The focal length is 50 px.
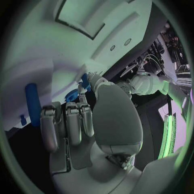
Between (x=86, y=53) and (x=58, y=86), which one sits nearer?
(x=86, y=53)

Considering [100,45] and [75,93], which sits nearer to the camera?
[100,45]

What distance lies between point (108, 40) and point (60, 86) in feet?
0.41

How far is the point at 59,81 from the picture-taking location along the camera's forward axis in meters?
0.10

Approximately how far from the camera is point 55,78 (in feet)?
0.26

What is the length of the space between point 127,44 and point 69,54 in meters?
0.14

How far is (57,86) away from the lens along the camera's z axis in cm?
10.1

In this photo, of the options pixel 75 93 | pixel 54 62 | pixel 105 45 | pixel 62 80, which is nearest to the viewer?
pixel 54 62

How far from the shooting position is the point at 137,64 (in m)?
1.10

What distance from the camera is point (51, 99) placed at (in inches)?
4.94

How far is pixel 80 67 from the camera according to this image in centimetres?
10.3

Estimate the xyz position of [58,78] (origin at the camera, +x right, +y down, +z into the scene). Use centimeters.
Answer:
(-6.7, -2.7, 8.6)

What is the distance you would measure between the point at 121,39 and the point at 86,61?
80mm

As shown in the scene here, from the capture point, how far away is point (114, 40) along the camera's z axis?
0.07 metres

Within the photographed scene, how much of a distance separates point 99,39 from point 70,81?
0.10m

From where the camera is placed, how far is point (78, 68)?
0.10 metres

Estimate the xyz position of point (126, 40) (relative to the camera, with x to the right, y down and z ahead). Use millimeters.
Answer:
(69, -101, 86)
